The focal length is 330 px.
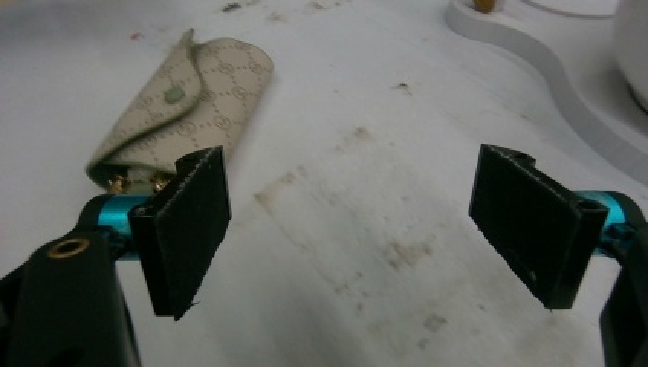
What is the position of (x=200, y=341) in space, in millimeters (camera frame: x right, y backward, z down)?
(-49, -131, 63)

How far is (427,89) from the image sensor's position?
0.214 meters

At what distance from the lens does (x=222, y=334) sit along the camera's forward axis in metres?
0.133

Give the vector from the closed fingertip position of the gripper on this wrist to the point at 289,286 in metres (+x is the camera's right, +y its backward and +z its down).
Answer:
(-0.023, -0.030, 0.038)

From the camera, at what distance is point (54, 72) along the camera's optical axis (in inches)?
9.24

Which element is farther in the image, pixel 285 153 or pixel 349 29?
pixel 349 29

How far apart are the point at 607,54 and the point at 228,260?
258 millimetres

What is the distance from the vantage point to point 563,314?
0.437ft

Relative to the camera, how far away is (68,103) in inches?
8.50

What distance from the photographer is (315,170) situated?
7.02 inches

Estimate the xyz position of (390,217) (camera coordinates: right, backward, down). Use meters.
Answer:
(0.032, -0.161, 0.017)

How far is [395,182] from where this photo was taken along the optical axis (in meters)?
0.172

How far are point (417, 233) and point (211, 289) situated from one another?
9.6cm

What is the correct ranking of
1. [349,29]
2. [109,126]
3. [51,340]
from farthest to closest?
[349,29], [109,126], [51,340]

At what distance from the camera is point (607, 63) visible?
0.203 meters

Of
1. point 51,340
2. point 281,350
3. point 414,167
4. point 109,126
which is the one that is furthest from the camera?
point 109,126

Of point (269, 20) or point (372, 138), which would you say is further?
point (269, 20)

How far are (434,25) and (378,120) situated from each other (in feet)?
0.382

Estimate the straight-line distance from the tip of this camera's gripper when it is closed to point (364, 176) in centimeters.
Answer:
6.5

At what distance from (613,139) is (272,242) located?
18.4cm

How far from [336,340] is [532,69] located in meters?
0.215

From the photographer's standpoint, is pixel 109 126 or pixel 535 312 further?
pixel 109 126

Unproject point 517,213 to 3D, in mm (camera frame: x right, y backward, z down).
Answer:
(49, -84, 8)

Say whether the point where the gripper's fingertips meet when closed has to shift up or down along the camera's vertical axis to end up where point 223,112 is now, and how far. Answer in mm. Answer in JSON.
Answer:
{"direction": "up", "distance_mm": 44}

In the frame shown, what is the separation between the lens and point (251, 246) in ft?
0.505

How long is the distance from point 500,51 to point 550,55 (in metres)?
0.033

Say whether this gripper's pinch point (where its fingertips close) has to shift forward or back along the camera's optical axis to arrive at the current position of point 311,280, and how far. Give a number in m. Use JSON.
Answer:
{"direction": "forward", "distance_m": 0.032}
